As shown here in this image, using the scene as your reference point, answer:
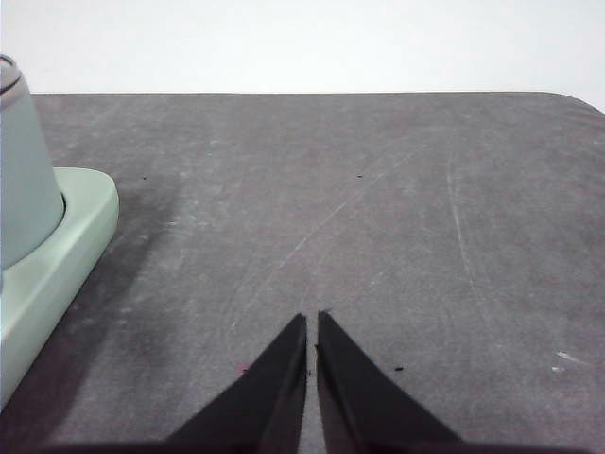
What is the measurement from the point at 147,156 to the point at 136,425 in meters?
0.334

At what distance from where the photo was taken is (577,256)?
1.120 feet

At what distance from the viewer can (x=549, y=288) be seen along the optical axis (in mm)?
310

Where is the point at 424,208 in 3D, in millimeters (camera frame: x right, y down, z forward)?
(108, -16, 400)

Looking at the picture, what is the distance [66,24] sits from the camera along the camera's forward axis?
0.627 meters

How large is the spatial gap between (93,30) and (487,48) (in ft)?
1.942

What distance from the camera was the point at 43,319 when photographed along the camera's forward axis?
0.231m

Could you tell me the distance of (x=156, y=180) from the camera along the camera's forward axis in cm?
44.0

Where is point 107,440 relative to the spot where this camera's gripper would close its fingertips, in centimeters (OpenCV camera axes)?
(-10.2, 7.8, 9.1)

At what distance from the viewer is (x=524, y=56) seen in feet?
2.165

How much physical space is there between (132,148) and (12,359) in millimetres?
342

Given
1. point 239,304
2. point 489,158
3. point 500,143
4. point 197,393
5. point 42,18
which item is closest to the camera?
point 197,393

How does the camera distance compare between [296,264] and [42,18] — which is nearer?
[296,264]

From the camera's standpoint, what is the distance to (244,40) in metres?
0.646

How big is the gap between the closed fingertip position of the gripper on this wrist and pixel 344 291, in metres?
0.184

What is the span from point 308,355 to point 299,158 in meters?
0.277

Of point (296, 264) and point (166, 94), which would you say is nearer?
point (296, 264)

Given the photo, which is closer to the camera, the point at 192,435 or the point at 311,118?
the point at 192,435

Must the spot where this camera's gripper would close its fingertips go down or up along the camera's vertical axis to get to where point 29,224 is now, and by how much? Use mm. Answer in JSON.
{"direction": "up", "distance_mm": 30}

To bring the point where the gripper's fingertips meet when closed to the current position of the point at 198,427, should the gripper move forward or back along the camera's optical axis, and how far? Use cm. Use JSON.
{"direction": "back", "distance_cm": 5.3}

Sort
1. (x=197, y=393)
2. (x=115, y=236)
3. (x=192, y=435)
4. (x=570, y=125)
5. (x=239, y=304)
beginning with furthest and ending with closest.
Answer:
(x=570, y=125), (x=115, y=236), (x=239, y=304), (x=197, y=393), (x=192, y=435)

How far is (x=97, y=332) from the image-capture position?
0.889 feet

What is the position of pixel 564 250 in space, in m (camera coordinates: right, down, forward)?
(0.207, 0.020, 0.348)

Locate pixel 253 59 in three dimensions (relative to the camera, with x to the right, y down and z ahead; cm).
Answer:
(-8.7, -25.8, 66.1)

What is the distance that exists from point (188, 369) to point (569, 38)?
0.712 metres

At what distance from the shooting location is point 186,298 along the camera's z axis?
29.8 cm

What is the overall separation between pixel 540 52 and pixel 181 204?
1.941 feet
